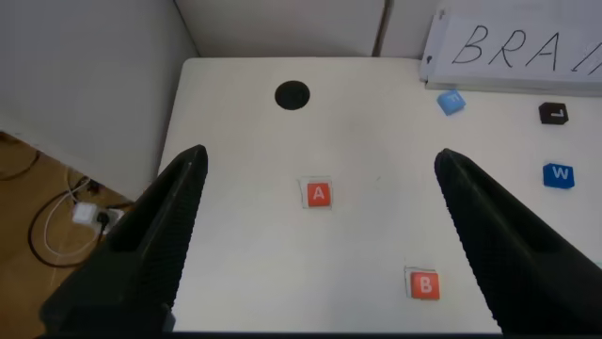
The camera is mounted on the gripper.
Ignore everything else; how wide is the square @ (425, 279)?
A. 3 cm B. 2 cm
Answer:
A
